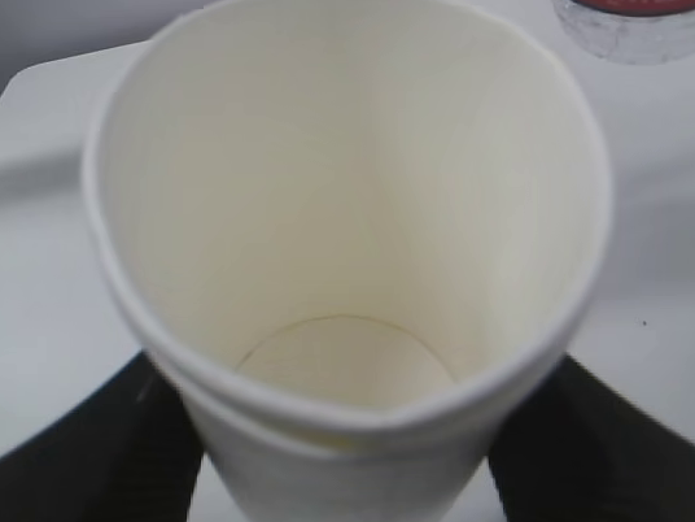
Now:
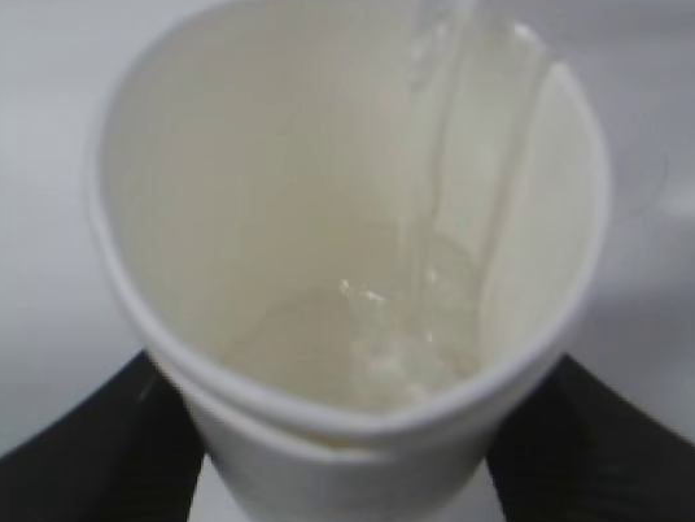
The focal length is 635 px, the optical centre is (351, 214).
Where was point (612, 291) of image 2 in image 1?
hidden
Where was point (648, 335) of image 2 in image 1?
hidden
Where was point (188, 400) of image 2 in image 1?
on the gripper
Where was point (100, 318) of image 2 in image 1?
out of view
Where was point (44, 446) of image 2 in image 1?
on the gripper
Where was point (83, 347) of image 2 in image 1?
out of view
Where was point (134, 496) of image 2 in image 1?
on the gripper
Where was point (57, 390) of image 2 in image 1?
out of view
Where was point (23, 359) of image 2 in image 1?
out of view
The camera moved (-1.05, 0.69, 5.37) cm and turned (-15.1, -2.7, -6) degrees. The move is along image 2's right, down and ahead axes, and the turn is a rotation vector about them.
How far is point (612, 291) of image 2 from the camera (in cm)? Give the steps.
Same point in image 1: hidden, so can't triangulate
Estimated depth ≈ 20.6 cm
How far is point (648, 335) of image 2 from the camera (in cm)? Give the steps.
Same point in image 1: hidden, so can't triangulate
Estimated depth ≈ 19.5 cm
